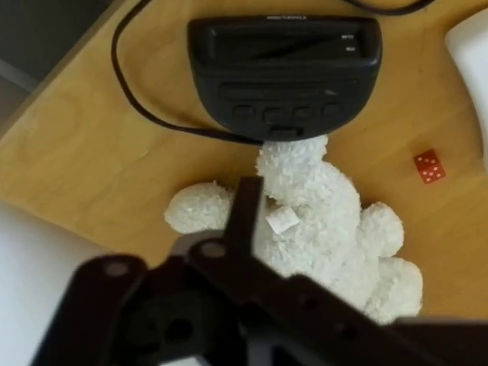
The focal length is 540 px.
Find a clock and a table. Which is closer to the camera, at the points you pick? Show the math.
Clock: at (284, 64), depth ≈ 26.3 cm
Table: at (70, 143), depth ≈ 33.2 cm
Comparison: 26.3 < 33.2
Answer: clock
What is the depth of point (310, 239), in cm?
32.6
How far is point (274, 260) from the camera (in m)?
0.327
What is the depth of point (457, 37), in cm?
29.6
